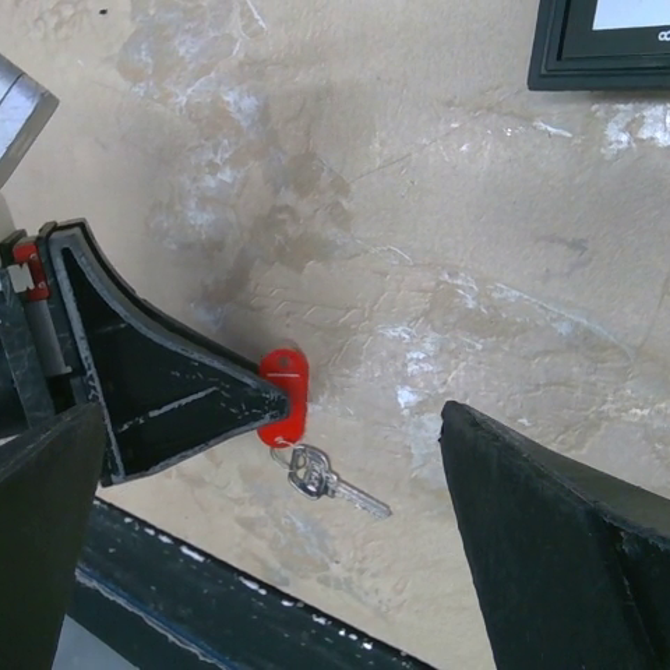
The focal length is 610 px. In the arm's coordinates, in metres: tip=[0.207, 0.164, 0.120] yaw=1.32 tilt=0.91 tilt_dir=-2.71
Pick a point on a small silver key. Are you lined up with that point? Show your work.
Small silver key: pixel (317, 482)
Where the gripper would land if it went straight down: (452, 375)
Gap right in the image ≈ -0.066 m
Gap up in the image ≈ -0.061 m
Image right, in the arm's axes = (cos(yaw), sin(yaw)) = (cos(1.32), sin(1.32)) = (0.248, 0.969)
Image up, in the arm's axes = (-sin(yaw), cos(yaw)) = (-0.969, 0.248)
Move = gap right × image right + gap up × image up = -0.066 × (0.248, 0.969) + (-0.061) × (-0.969, 0.248) = (0.043, -0.079) m
Target = tip + move = (0.207, 0.164) + (0.043, -0.079) = (0.250, 0.085) m
Length of the move = √(0.043² + (-0.079)²) = 0.090 m
Lined up (within 0.02 m)? 0.090 ≥ 0.02, so no
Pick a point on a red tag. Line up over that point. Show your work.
Red tag: pixel (285, 363)
Where the gripper would land if it went straight down: (452, 375)
Gap right in the image ≈ -0.078 m
Gap up in the image ≈ -0.003 m
Image right, in the arm's axes = (cos(yaw), sin(yaw)) = (cos(1.32), sin(1.32)) = (0.248, 0.969)
Image up, in the arm's axes = (-sin(yaw), cos(yaw)) = (-0.969, 0.248)
Move = gap right × image right + gap up × image up = -0.078 × (0.248, 0.969) + (-0.003) × (-0.969, 0.248) = (-0.016, -0.076) m
Target = tip + move = (0.207, 0.164) + (-0.016, -0.076) = (0.191, 0.088) m
Length of the move = √((-0.016)² + (-0.076)²) = 0.078 m
Lined up before the move (within 0.02 m)? 0.078 ≥ 0.02, so no
